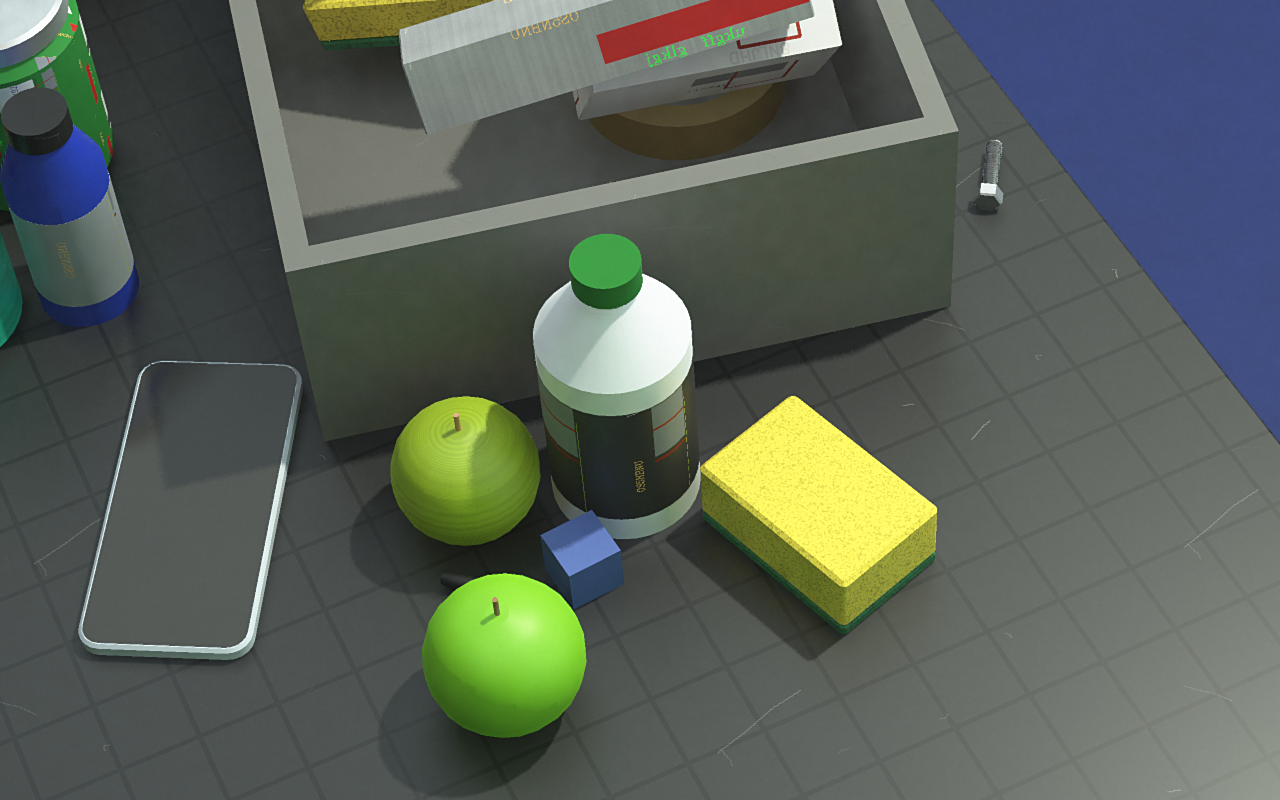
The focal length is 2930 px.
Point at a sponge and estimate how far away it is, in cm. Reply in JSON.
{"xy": [818, 513], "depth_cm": 126.4}
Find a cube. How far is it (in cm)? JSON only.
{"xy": [582, 559], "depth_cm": 127.2}
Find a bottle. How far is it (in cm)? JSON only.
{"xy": [65, 212], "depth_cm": 134.0}
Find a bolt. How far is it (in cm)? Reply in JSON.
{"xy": [989, 183], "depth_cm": 141.4}
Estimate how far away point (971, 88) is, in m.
1.467
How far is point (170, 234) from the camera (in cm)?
143.6
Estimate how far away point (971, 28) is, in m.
2.572
